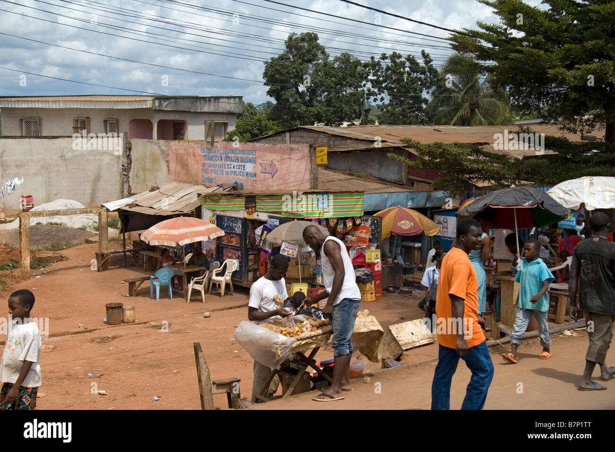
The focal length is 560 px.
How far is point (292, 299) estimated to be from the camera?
6984mm

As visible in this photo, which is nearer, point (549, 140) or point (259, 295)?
point (259, 295)

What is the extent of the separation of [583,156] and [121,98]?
2661cm

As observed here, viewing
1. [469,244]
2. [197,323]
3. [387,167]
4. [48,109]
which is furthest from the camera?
[48,109]

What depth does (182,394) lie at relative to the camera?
26.4 ft

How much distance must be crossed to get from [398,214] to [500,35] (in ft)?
17.1

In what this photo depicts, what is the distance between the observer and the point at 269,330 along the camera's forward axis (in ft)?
19.0

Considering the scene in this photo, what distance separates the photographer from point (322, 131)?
21.9 meters

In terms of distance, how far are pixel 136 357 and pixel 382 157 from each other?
39.1 ft

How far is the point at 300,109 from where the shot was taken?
37.0 meters

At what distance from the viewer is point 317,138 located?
2220 centimetres

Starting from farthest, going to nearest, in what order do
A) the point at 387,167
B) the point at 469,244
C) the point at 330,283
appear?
the point at 387,167, the point at 330,283, the point at 469,244

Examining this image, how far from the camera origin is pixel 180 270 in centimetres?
1585

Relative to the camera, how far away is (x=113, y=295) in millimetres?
16266

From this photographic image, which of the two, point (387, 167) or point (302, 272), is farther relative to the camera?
point (387, 167)

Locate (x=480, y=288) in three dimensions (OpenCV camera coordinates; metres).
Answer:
(2.45, 0.88, 7.93)

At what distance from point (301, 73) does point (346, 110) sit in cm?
389

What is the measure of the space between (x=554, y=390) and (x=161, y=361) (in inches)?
263

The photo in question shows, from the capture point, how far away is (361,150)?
1995 centimetres

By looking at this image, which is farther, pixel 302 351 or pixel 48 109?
pixel 48 109

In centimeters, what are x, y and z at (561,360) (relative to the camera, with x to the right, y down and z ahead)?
(336, 177, 741)

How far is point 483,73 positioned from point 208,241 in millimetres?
9160

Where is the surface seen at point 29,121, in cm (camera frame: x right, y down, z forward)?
(-1607, -603, 3238)
